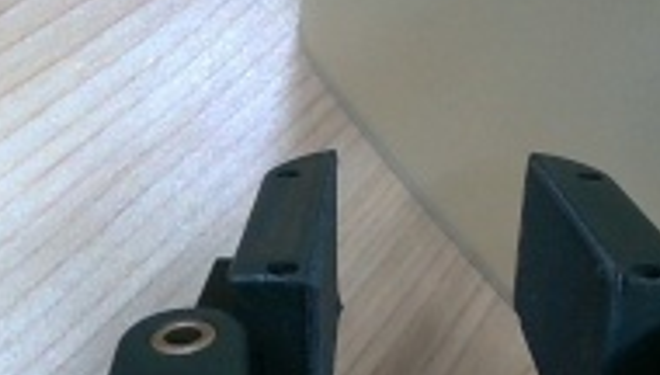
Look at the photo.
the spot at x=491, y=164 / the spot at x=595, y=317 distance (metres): 0.054
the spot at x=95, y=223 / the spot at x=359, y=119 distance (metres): 0.058
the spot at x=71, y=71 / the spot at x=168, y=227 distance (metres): 0.042
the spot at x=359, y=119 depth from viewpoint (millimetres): 164
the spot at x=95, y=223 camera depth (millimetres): 147
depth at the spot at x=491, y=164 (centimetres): 12.8
